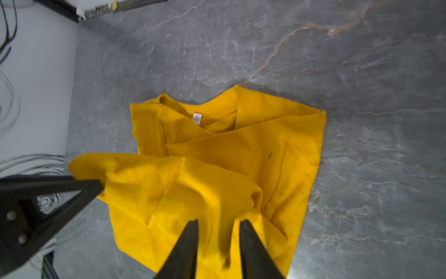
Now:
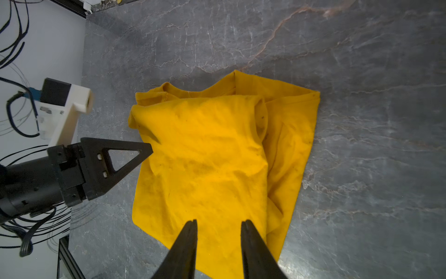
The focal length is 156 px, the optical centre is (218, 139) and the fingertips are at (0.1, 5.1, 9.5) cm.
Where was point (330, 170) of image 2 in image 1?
[338, 193]
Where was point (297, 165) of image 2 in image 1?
[303, 187]
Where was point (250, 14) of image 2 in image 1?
[251, 28]
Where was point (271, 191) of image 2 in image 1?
[274, 214]
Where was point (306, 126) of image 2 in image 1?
[312, 147]
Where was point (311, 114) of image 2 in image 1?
[317, 135]
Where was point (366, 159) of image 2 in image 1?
[376, 183]
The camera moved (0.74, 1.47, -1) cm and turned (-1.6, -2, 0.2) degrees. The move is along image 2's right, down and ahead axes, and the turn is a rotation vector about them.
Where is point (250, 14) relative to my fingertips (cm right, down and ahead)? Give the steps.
Match in image 1: (251, 28)
Lens distortion: small
With the camera's turn undone = (251, 28) rotated by (1.6, 2, -0.2) degrees = (257, 20)
Disparity in x = 257 − 250 = 7 px, too small to triangulate
Estimated depth ≈ 19.8 cm
Right of the camera ≈ 4.0 cm
Down from the camera ≈ -14.8 cm
Offset = (right, down, depth) − fingertips = (4.0, -14.8, 19.8) − (0.1, 5.1, 9.5) = (3.9, -19.9, 10.3) cm
Between the fingers? no
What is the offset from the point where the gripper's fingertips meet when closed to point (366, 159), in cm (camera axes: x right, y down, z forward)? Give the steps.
Match in image 1: (376, 183)
Lens distortion: small
With the camera's turn undone = (376, 183) rotated by (1.6, 2, -0.2) degrees = (386, 179)
Disparity in x = 386 − 366 = 20 px
Pixels from centre = 386 − 218 = 168 px
Depth = (focal length × move right − pixels from centre × move ahead) ÷ disparity = (156 × 0.74 − 168 × (-1)) ÷ 20 = (115.44 − (-168)) ÷ 20 = 283.44 ÷ 20 = 14.2 cm
Right of the camera = (x − centre x) × depth ÷ focal length = (366 − 218) × 14.2 ÷ 156 = 13.5 cm
Down from the camera = (y − centre y) × depth ÷ focal length = (159 − 139) × 14.2 ÷ 156 = 1.8 cm
Offset = (right, down, depth) − fingertips = (13.5, 1.8, 14.2) − (0.1, 5.1, 9.5) = (13.4, -3.3, 4.7) cm
Between the fingers? no
